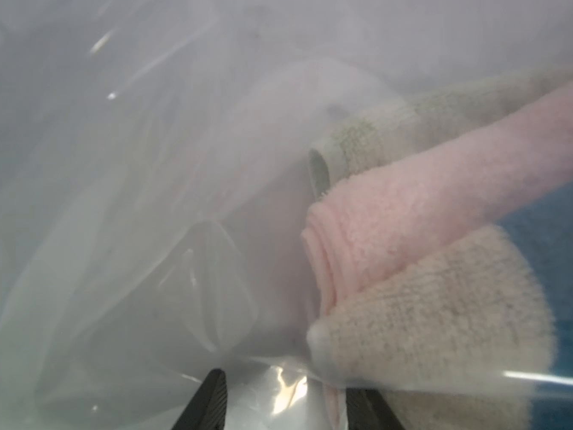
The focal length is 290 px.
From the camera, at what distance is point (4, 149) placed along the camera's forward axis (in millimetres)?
68

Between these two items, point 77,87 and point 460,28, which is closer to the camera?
point 77,87

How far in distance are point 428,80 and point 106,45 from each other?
0.333 feet

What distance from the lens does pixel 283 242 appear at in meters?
0.096

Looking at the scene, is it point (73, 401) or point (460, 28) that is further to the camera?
point (460, 28)

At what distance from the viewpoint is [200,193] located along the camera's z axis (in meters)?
0.087

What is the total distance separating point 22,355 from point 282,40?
0.368 ft

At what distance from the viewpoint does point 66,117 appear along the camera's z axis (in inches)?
2.84

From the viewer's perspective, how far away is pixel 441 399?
0.082 meters

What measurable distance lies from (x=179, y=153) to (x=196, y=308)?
0.045 m

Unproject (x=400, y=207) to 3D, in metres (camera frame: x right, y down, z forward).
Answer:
(0.033, -0.002, 0.084)

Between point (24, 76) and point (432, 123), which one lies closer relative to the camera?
point (24, 76)

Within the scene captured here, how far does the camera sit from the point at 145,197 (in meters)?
0.080

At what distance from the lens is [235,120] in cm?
8.7

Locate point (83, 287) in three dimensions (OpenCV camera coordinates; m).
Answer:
(-0.057, 0.019, 0.078)

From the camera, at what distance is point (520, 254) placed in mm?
72

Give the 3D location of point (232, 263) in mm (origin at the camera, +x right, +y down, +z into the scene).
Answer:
(-17, 15, 93)

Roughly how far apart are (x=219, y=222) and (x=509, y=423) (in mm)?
97

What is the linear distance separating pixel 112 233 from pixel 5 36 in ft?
0.162

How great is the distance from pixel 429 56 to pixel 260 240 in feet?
0.276

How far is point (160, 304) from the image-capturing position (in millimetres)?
87
